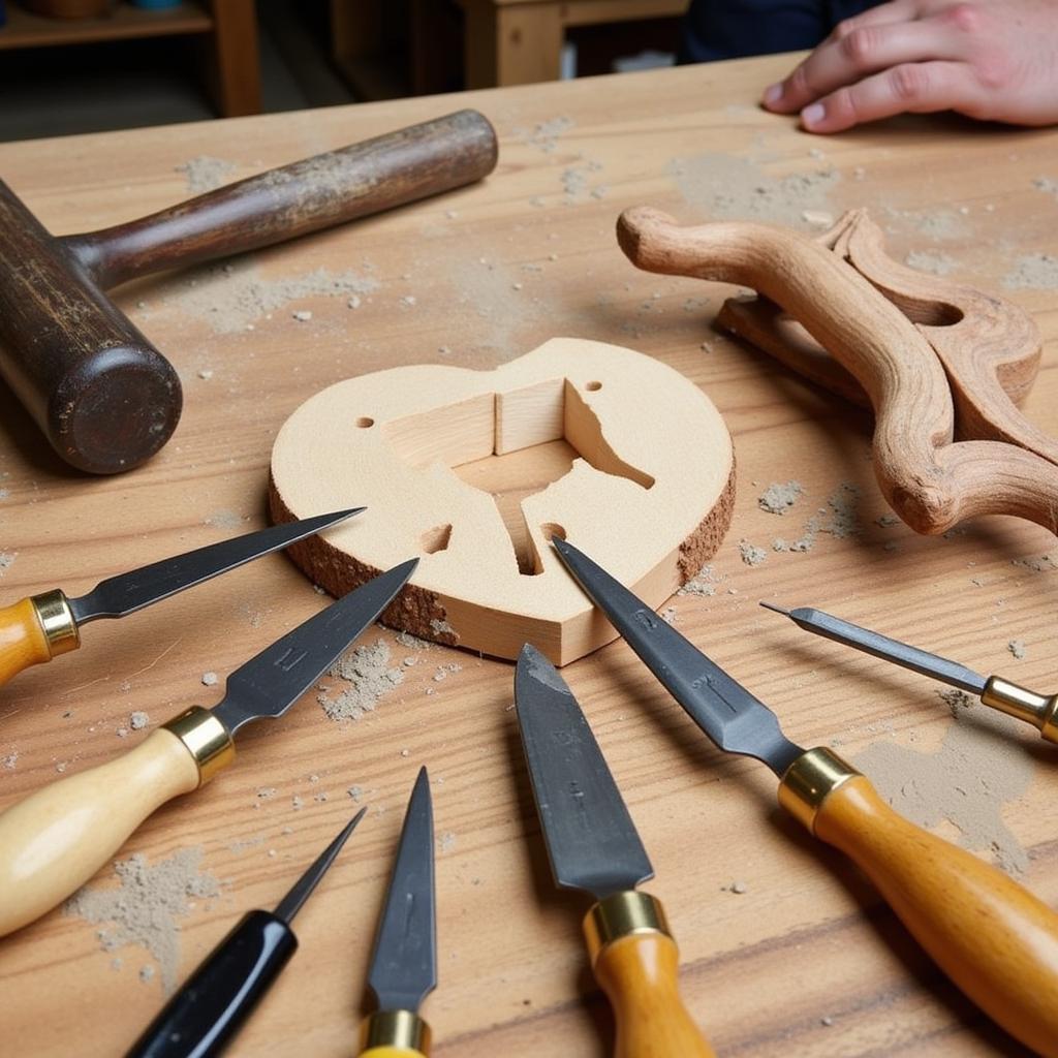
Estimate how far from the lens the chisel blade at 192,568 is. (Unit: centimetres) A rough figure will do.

Its depth is about 52 cm.

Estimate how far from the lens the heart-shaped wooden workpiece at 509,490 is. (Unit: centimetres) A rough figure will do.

Its depth is about 59 cm.

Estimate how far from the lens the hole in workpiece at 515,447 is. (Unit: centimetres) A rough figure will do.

Its depth is about 61 cm.

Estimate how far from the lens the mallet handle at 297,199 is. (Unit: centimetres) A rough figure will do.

Its depth is about 68 cm.

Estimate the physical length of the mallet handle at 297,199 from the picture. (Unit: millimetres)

It's about 165 mm long.

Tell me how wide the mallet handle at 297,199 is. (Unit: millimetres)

My estimate is 25 mm.

